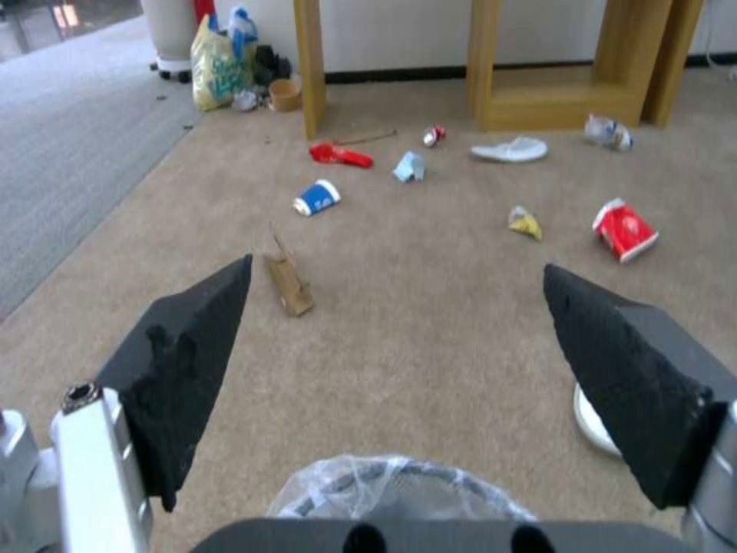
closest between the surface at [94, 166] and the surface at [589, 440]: surface at [589, 440]
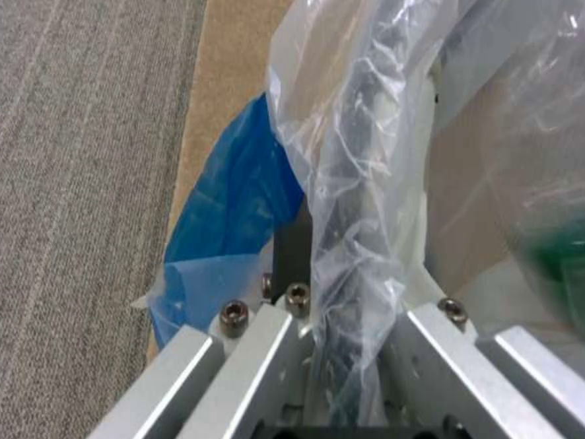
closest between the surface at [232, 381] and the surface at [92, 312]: surface at [232, 381]
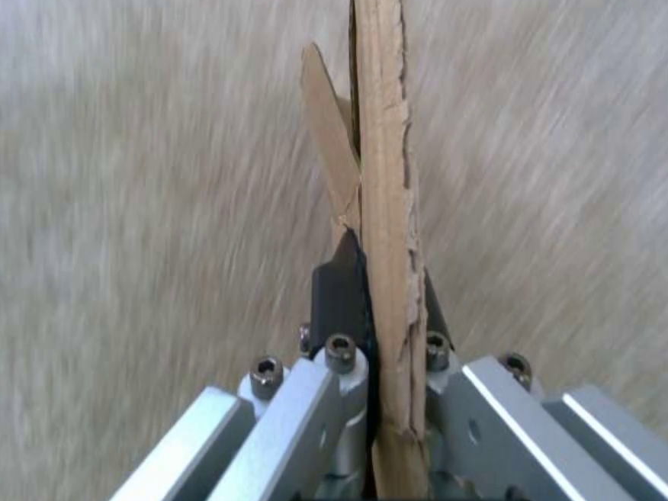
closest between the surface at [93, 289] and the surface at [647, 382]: surface at [647, 382]
